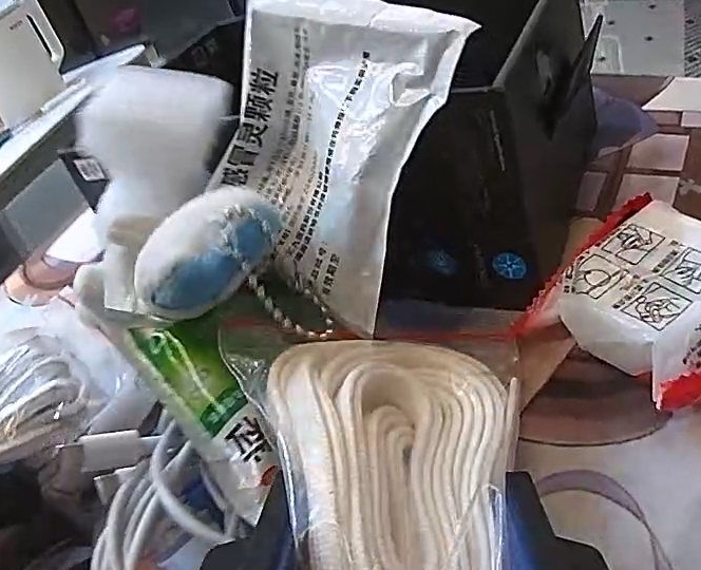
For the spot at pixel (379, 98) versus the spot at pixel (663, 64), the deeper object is the spot at pixel (663, 64).
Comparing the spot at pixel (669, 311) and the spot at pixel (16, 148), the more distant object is the spot at pixel (16, 148).
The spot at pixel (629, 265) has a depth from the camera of 160 millimeters.
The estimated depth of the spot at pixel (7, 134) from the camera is 1091 millimeters.
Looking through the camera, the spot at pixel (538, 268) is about 180 millimeters away.
